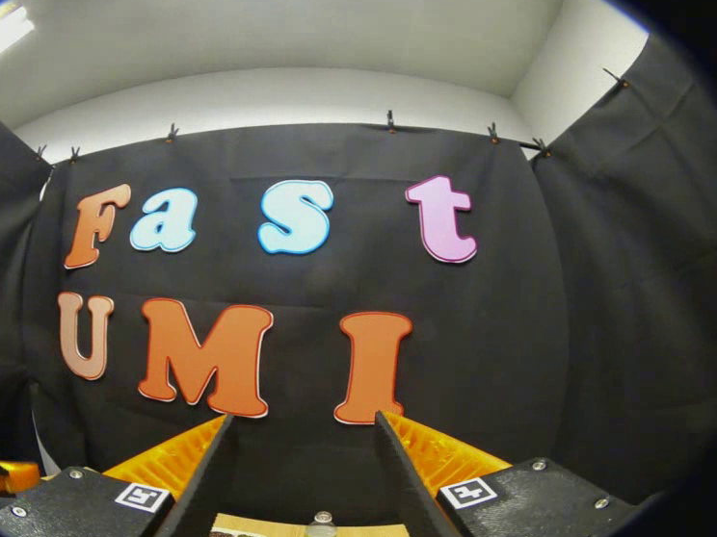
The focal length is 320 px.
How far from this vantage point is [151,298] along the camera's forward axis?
68.1 cm

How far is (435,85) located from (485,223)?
2.071 m

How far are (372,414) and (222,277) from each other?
0.524 metres

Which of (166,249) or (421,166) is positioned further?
(421,166)

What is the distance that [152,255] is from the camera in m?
0.729

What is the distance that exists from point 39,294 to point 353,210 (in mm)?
1063

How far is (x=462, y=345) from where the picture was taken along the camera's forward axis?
69.8cm

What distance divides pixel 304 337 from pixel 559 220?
89.0 centimetres

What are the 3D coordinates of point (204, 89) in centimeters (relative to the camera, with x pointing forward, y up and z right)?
(172.9, 155.6, -106.4)

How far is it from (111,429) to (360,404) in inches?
28.19

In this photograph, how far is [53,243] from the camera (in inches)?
25.71

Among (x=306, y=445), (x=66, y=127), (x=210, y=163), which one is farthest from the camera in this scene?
(x=66, y=127)

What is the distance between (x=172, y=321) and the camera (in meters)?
0.659

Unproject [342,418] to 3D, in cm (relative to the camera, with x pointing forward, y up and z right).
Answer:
(61.7, -38.0, -2.3)

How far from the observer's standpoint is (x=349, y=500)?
537 millimetres

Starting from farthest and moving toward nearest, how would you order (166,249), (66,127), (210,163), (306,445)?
(66,127) > (210,163) > (166,249) > (306,445)

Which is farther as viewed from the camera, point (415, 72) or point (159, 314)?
point (415, 72)

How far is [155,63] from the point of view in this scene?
1.559 m

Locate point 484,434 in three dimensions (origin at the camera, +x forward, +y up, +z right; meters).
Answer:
(0.613, -0.452, 0.334)

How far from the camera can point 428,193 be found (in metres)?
0.866

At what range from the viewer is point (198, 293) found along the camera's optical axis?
696 millimetres

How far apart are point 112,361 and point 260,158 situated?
827 mm

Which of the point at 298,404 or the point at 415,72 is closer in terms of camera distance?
the point at 298,404
